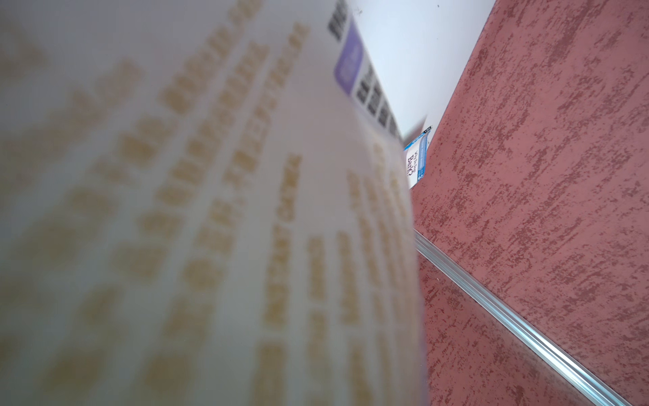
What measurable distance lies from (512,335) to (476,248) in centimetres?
21.4

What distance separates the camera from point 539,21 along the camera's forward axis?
40.2cm

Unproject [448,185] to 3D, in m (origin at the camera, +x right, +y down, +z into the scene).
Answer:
(0.352, -0.034, 0.624)

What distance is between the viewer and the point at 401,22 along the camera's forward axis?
0.294m

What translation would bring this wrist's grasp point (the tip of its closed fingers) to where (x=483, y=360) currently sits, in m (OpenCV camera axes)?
(0.382, 0.302, 0.437)

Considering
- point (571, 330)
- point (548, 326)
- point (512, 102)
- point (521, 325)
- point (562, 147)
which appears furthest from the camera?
point (521, 325)

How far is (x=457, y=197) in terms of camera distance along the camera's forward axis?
0.615 metres

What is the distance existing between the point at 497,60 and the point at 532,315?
56.5 cm

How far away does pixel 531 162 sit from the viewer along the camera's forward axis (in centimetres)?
47.1

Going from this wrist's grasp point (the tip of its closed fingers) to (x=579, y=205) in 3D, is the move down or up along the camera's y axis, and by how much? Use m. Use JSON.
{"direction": "up", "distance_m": 0.039}

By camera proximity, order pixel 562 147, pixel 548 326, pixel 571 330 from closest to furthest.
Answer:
pixel 562 147 < pixel 571 330 < pixel 548 326

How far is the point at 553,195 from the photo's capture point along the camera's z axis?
46.2cm

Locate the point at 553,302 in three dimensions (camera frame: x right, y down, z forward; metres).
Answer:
(0.533, 0.220, 0.519)

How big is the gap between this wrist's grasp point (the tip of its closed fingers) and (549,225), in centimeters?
62.0

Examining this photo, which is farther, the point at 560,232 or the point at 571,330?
the point at 571,330

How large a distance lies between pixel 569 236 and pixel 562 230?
0.048 ft

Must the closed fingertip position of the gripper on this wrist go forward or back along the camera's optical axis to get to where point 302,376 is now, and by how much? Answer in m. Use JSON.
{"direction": "back", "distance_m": 0.031}

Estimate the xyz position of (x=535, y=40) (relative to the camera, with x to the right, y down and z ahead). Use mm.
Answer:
(392, -269, 413)

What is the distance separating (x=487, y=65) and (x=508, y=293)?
0.523 meters

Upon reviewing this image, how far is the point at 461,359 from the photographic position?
1.727 ft

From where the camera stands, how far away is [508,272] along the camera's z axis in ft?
1.886

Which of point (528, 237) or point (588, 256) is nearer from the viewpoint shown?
point (588, 256)

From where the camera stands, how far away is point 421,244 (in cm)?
73.4

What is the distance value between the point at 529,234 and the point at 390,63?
490mm

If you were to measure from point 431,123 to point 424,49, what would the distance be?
20.3 cm

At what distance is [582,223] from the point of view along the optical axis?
17.37 inches
